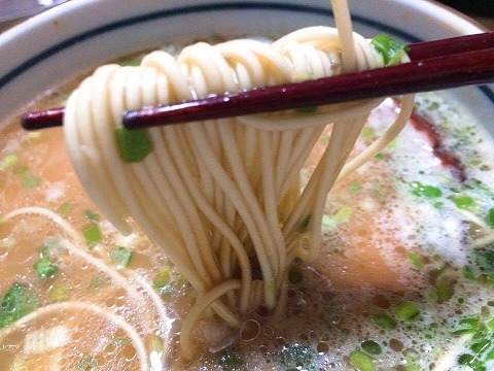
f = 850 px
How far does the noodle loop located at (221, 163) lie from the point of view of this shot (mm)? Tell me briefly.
Roughly 219 mm from the viewpoint.
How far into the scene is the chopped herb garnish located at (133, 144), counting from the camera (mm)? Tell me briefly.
205 mm from the camera.
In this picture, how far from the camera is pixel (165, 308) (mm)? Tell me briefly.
Maybe 266 mm.
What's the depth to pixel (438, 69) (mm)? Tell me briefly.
The depth is 201 mm.
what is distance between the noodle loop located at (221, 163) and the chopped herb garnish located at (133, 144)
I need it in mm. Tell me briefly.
Just about 26 mm.
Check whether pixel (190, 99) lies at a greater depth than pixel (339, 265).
no
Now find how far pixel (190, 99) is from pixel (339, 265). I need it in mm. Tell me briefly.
Straight line: 96 mm.
